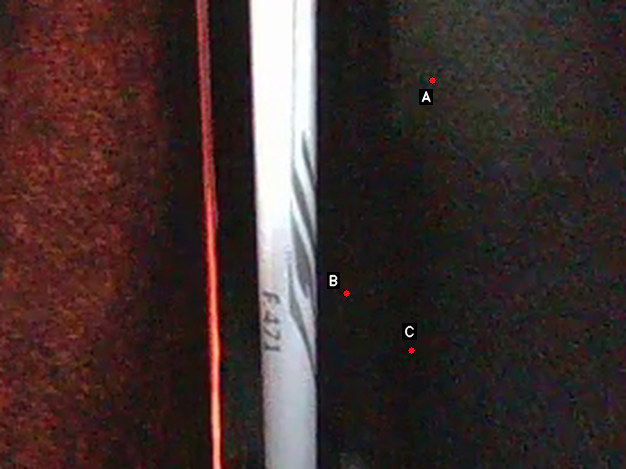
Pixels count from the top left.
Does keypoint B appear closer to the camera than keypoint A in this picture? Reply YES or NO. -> NO
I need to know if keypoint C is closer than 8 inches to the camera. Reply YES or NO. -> YES
